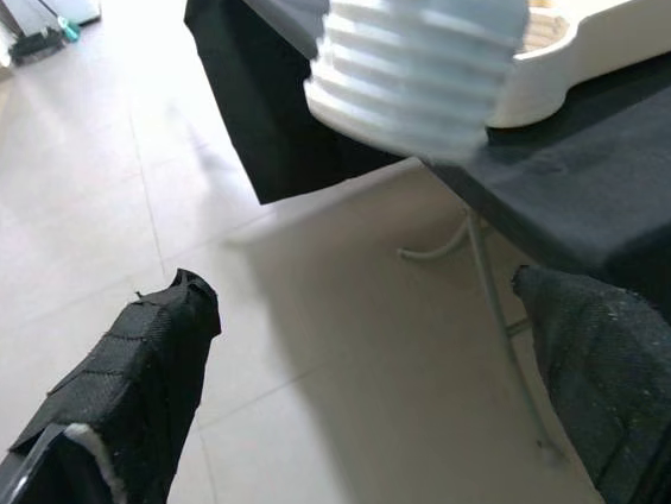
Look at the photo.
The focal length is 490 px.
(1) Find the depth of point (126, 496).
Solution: Around 67 mm.
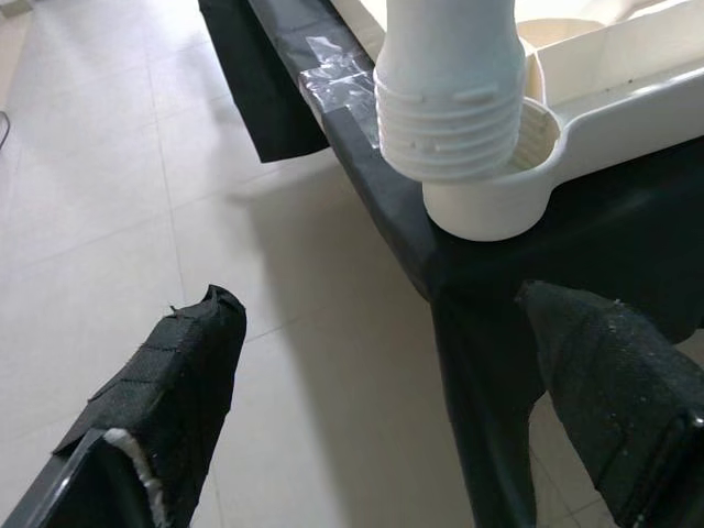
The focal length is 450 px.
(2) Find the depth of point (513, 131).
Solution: Around 163 mm.
